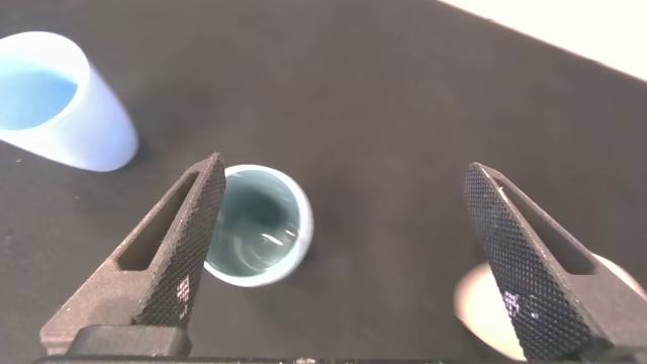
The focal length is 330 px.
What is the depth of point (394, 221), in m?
0.30
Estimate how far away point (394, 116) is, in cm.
33.6
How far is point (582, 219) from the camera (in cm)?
32.0
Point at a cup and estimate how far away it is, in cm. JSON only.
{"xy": [64, 115], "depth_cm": 20.6}
